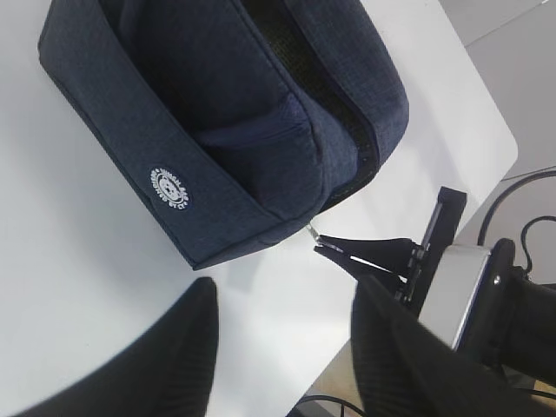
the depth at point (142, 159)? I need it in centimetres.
Somewhere near 30.4 centimetres.

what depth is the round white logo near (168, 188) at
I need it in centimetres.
The round white logo near (168, 188) sits about 30.9 centimetres away.

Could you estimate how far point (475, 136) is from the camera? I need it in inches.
Its depth is about 27.4 inches.

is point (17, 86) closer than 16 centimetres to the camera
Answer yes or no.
no

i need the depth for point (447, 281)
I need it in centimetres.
Its depth is about 24.0 centimetres.

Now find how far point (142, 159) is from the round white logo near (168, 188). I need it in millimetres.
About 27 millimetres, straight-line.

